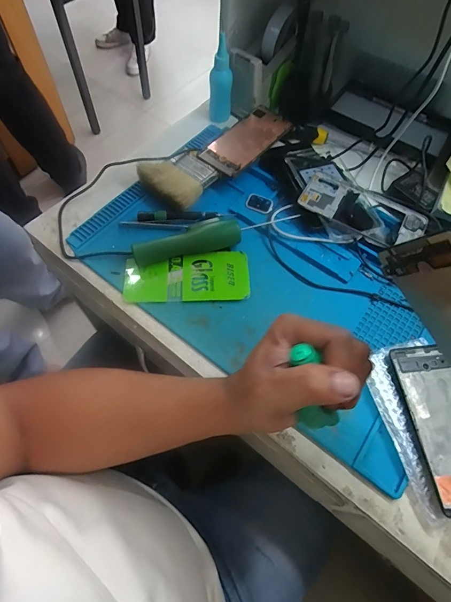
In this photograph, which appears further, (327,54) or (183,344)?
(327,54)

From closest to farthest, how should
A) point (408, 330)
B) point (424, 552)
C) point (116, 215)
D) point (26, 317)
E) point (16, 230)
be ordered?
point (424, 552) → point (408, 330) → point (116, 215) → point (16, 230) → point (26, 317)

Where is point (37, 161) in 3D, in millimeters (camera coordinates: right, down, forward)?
(-756, -562, 1399)

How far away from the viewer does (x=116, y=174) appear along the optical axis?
49.4 centimetres

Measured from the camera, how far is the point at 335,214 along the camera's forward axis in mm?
456

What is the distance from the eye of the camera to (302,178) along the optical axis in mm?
493

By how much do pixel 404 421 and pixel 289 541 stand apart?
237mm

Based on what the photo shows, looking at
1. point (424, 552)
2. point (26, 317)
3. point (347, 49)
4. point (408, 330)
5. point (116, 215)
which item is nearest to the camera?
point (424, 552)

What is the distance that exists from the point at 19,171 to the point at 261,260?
1.404 meters

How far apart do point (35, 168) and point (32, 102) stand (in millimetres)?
340

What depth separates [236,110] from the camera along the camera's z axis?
0.567 metres

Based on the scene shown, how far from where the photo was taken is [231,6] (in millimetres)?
498

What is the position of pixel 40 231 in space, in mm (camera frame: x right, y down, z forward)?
(-245, -91, 460)

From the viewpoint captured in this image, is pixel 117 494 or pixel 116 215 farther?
pixel 116 215

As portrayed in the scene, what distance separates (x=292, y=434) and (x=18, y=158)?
1506 mm

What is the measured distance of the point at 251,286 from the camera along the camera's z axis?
0.431 meters

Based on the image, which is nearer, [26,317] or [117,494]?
[117,494]

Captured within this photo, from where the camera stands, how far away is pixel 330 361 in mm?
236

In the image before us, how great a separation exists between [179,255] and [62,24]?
106.8 centimetres

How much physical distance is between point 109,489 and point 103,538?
2.61 inches

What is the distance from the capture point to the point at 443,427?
35.0 cm

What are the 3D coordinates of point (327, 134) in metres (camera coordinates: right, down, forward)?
(0.161, -0.263, 0.549)

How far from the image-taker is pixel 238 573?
1.416 feet
